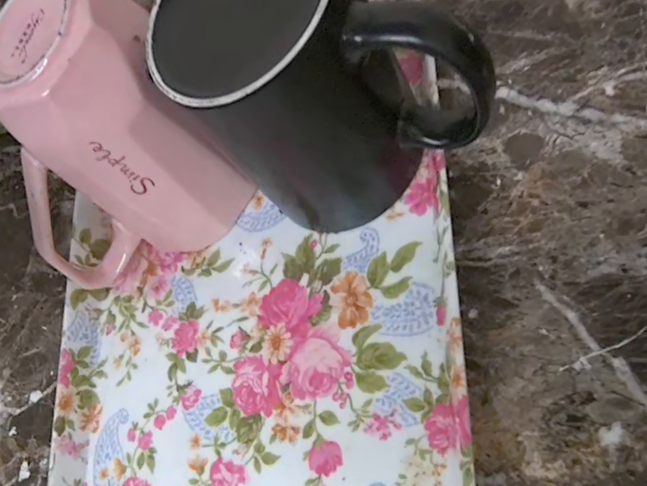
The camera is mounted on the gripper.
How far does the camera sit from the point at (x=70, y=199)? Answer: 40.3cm.
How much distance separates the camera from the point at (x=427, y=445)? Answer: 24.4cm.
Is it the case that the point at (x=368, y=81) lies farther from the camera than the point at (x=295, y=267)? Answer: No.
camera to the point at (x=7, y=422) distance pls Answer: 35.7cm.
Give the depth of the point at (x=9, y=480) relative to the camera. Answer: 34.1cm.
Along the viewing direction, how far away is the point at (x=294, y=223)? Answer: 31.3cm.
